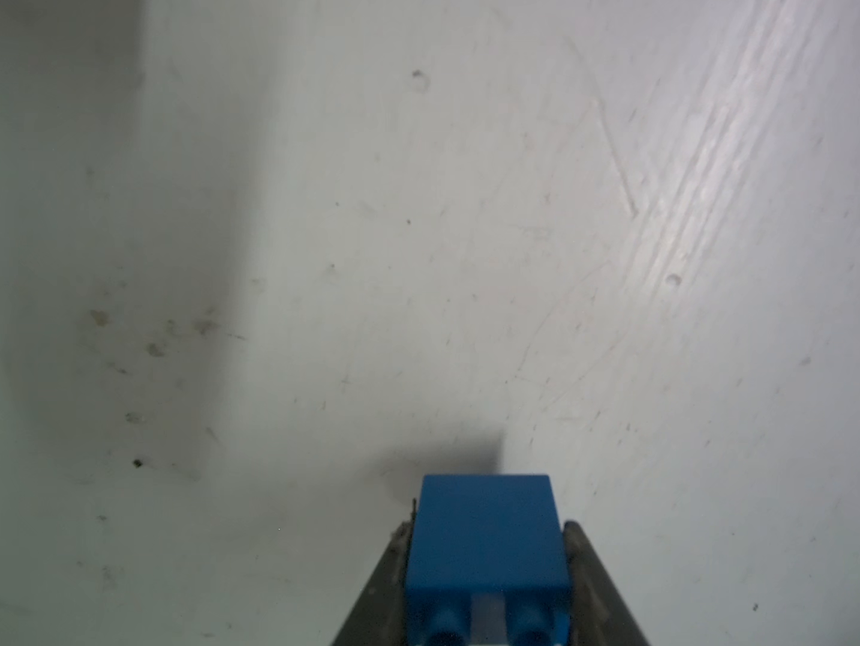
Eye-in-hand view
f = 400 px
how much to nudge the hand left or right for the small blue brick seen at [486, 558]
Left: 0.1 cm
